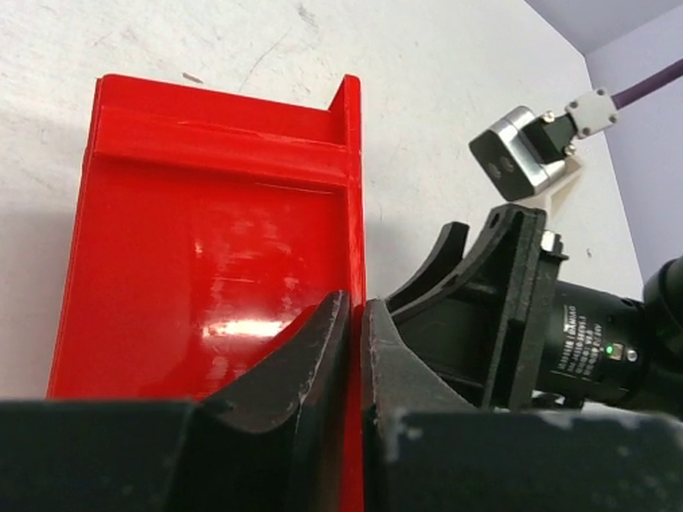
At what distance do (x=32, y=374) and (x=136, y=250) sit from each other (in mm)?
112

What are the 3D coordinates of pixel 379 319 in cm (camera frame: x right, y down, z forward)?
(0.9, 1.4, 12.2)

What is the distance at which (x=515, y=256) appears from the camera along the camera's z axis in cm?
21.2

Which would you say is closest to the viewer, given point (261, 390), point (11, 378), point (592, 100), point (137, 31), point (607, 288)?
point (261, 390)

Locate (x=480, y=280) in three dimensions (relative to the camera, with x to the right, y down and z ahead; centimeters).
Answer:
(5.8, 1.0, 21.7)

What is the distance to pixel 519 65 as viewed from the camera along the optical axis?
2.142ft

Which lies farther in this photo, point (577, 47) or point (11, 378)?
point (577, 47)

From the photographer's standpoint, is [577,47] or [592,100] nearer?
[592,100]

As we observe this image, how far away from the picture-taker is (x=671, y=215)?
0.76 metres

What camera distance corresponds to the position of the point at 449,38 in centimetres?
54.0

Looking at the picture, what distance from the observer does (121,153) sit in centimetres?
14.2

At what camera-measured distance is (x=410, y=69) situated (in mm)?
470

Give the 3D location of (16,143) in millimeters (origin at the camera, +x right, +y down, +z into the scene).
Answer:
(-140, -49, 234)

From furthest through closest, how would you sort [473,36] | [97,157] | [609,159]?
[609,159] → [473,36] → [97,157]

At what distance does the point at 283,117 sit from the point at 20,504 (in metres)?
0.14

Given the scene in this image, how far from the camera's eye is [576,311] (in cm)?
23.7

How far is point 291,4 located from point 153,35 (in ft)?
0.41

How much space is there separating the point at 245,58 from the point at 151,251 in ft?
0.76

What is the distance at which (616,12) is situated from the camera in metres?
0.80

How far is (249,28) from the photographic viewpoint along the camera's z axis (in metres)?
0.35

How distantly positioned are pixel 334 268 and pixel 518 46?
62.7cm

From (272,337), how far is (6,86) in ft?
0.61
